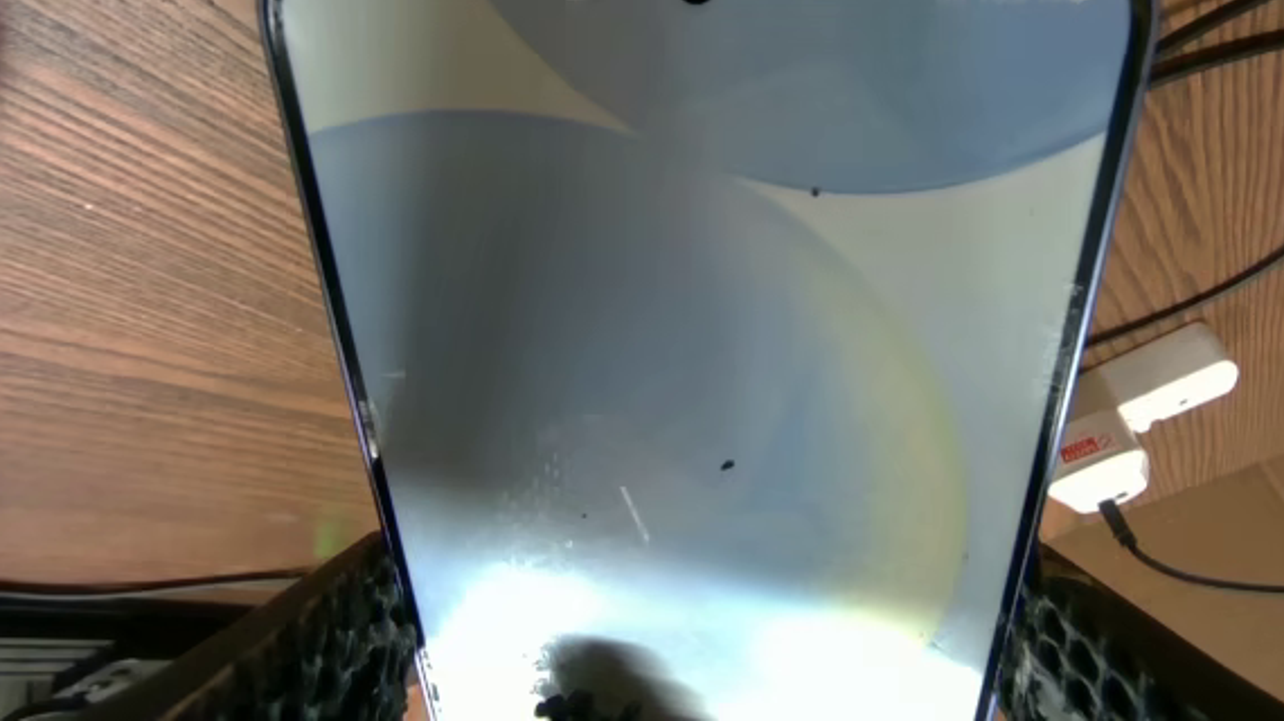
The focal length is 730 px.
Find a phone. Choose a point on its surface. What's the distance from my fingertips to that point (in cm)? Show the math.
Where the fingertips would meet: at (713, 575), depth ≈ 9.5 cm
Phone: at (710, 154), depth ≈ 6.4 cm
Forward = object depth − fingertip depth = 6.4 − 9.5 = -3.1 cm
Right of the fingertips ≈ 0.0 cm
Down from the fingertips ≈ -4.8 cm
Straight-line distance = √(forward² + right² + down²) = √((-3.1)² + 0.0² + (-4.8)²) = 5.7 cm
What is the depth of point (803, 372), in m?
0.072
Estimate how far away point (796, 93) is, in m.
0.061
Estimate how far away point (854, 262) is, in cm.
6.7
